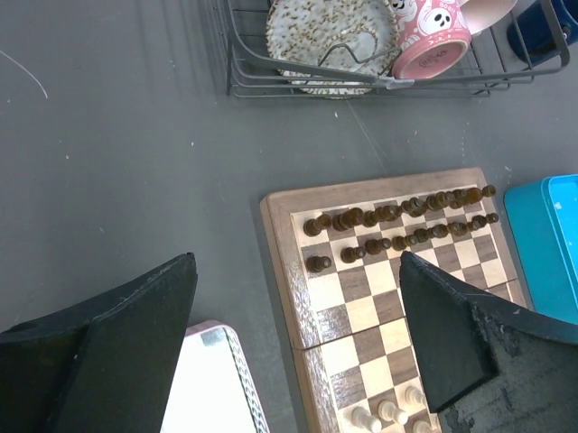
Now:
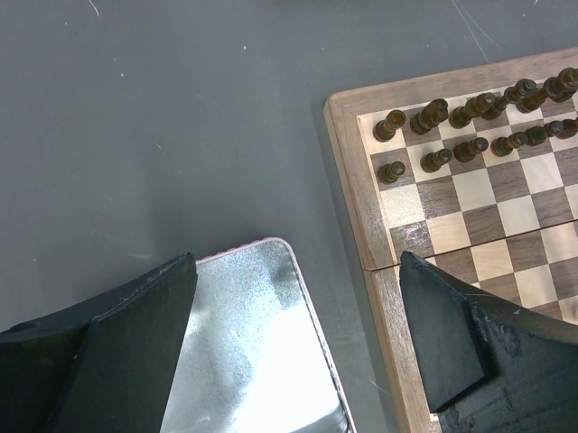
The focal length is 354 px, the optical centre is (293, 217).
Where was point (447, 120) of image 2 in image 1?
[362, 223]
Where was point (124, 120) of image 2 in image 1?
[65, 201]
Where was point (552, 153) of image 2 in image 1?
[432, 249]
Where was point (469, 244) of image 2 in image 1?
[378, 322]
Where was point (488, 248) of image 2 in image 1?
[391, 326]
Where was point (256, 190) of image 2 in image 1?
[198, 275]
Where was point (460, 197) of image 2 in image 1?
[370, 283]
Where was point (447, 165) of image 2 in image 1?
[361, 258]
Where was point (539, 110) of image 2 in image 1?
[423, 216]
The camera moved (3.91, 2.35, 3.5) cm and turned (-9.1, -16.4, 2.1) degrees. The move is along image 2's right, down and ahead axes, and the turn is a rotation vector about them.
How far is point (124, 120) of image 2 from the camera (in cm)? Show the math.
Same point in image 1: (65, 201)
Lens distortion: small
With the camera's turn undone = (65, 201) rotated by (9.1, 16.4, -2.1) degrees = (185, 155)
Shift in x = 185 - 124 = 61 px
Pixels from centre = 185 - 293 = -108 px
Depth = (focal length * move right - pixels from centre * move ahead) / shift = (354 * 3.91 - (-108) * 3.5) / 61 = (1384.14 - (-378)) / 61 = 1762.14 / 61 = 28.9 cm
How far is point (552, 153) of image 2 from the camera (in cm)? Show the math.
Same point in image 1: (432, 249)
Lens distortion: small
With the camera's turn undone = (432, 249) rotated by (9.1, 16.4, -2.1) degrees = (568, 185)
Shift in y = 185 - 153 = 32 px
Pixels from centre = 185 - 217 = -32 px
Depth = (focal length * move down - pixels from centre * move ahead) / shift = (354 * 2.35 - (-32) * 3.5) / 32 = (831.9 - (-112)) / 32 = 943.9 / 32 = 29.5 cm
